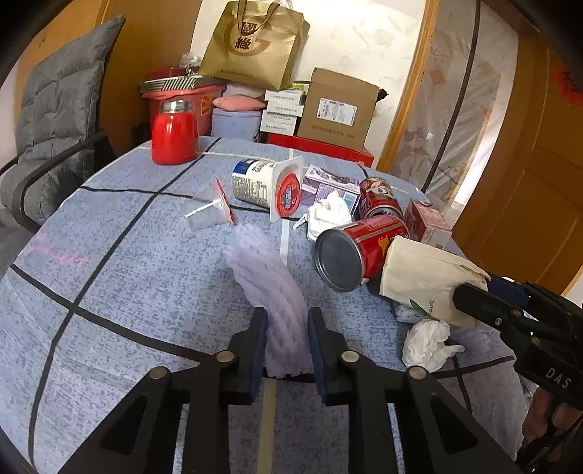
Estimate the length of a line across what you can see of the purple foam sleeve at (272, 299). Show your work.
Real size ≈ 3.1 cm
Edges: (253, 307), (300, 289)
Size in pixels = √((300 - 253)² + (307 - 289)²) = 50 px
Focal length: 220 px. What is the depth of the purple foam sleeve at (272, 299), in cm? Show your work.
Distance from the camera = focal length · real size / size in pixels = 220 · 3.1 / 50 = 13.6 cm
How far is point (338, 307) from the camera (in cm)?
16.5
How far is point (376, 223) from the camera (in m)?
0.178
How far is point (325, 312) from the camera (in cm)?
15.9
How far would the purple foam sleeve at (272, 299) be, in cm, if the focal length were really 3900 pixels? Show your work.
Distance from the camera = focal length · real size / size in pixels = 3900 · 3.1 / 50 = 241.8 cm
